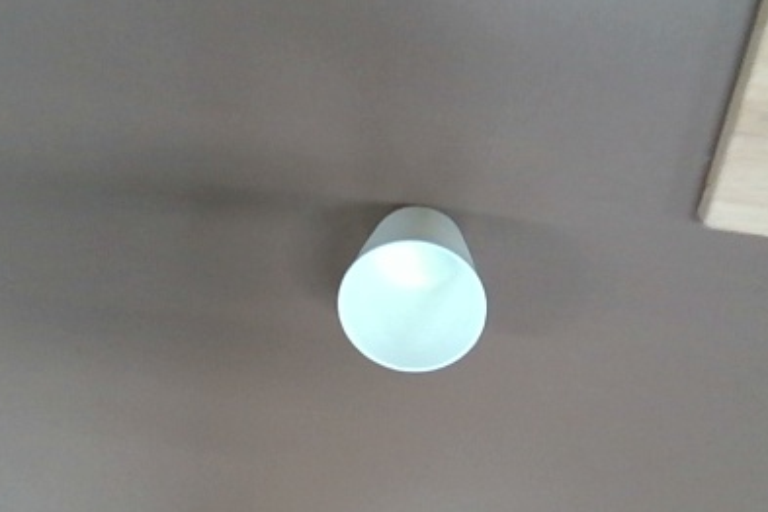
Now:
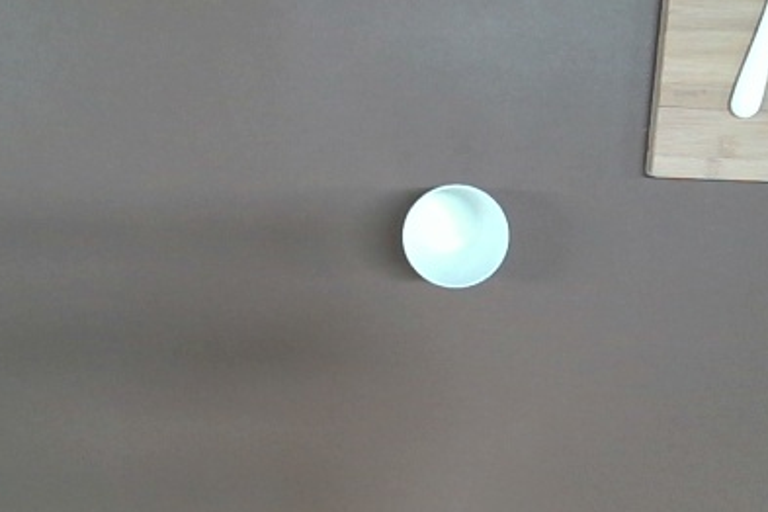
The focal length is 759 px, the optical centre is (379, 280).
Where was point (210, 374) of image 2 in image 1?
[107, 392]
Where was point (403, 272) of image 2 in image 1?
hidden
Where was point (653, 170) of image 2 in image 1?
[708, 219]
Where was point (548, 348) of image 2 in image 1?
[530, 414]
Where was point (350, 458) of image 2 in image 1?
[276, 501]
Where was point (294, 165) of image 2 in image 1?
[214, 153]
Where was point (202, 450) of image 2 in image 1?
[100, 471]
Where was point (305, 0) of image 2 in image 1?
out of view
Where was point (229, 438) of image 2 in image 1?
[132, 463]
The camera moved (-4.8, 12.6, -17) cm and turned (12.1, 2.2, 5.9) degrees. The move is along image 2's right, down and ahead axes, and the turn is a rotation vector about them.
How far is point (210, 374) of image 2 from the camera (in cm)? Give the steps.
Match in image 1: (107, 392)
Lens distortion: small
Corrected for the turn = (107, 392) rotated by (-12.1, -2.2, -5.9) degrees = (79, 598)
Disparity in y = 598 - 374 = 224 px
Pixels from centre = 598 - 280 = 318 px
Depth = (focal length × move down - pixels from centre × move ahead) / disparity = (759 × 12.6 - 318 × (-17)) / 224 = (9563.4 - (-5406)) / 224 = 14969.4 / 224 = 66.8 cm
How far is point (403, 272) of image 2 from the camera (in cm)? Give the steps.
Match in image 1: hidden, so can't triangulate
Depth ≈ 64.2 cm
